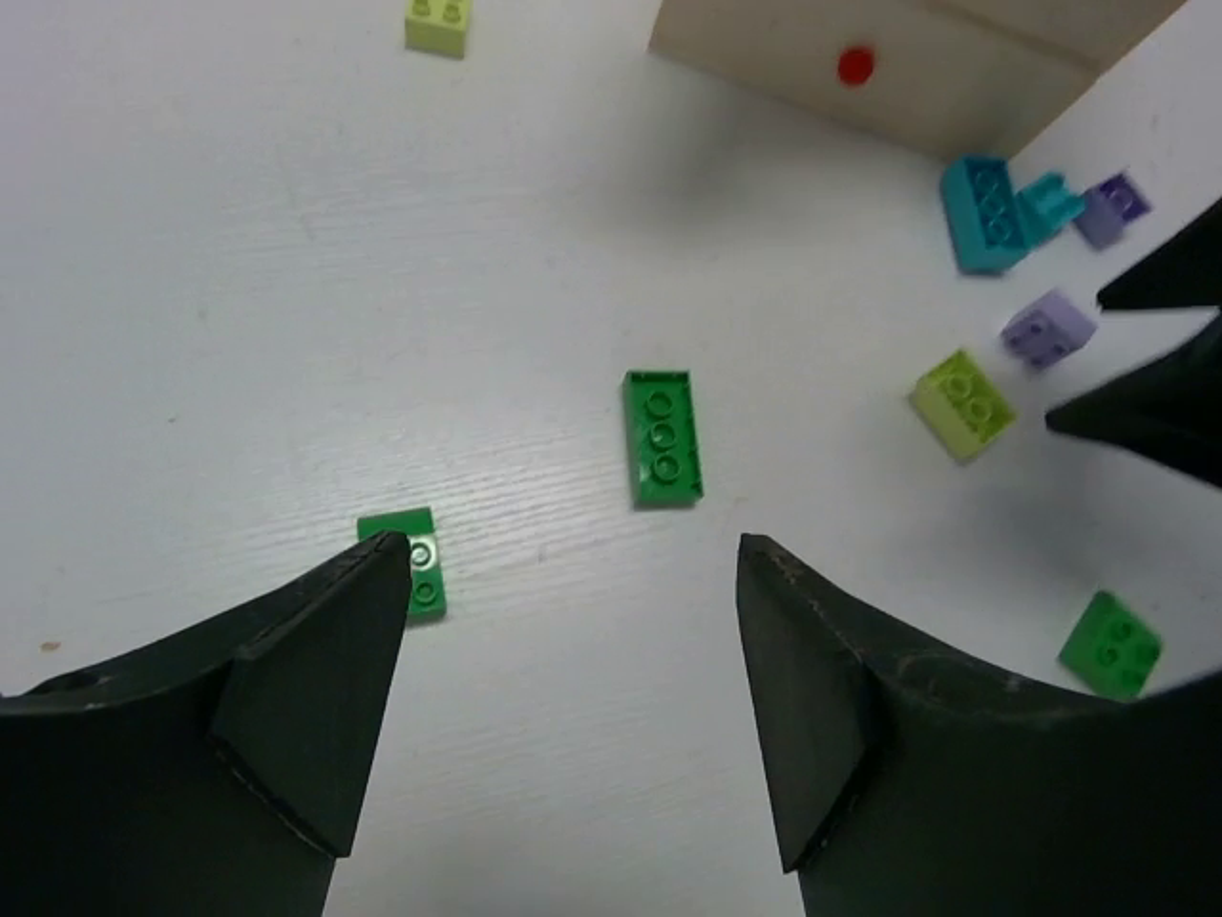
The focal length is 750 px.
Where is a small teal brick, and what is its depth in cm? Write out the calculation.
Location: (978, 190)
Opposite edges: (967, 157), (999, 273)
Size in pixels = sqrt((999 - 967)^2 + (273 - 157)^2) = 120 px
Real size: about 7.2 cm
Depth = focal length * real size / size in pixels = 750 * 7.2 / 120 = 45.0 cm
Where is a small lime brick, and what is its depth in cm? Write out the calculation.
Location: (957, 400)
Opposite edges: (932, 371), (990, 442)
Size in pixels = sqrt((990 - 932)^2 + (442 - 371)^2) = 92 px
Real size: about 4.8 cm
Depth = focal length * real size / size in pixels = 750 * 4.8 / 92 = 39.1 cm
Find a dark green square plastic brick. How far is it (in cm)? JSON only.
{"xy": [1114, 650], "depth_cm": 36.4}
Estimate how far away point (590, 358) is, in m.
0.38
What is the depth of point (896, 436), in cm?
39.6
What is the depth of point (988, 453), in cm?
40.4
